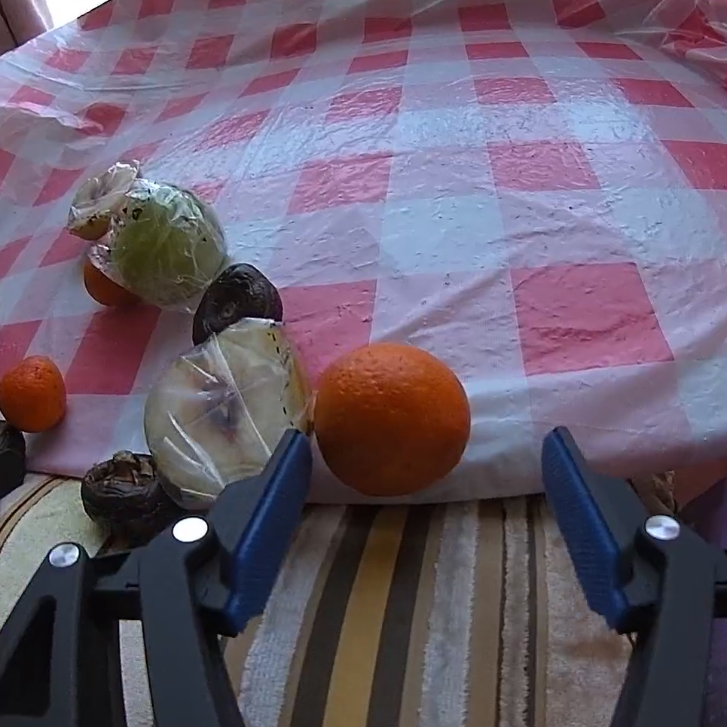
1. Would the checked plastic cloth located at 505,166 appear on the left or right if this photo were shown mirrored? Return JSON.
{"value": "left"}
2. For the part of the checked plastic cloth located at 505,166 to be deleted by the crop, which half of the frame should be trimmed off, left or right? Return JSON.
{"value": "right"}
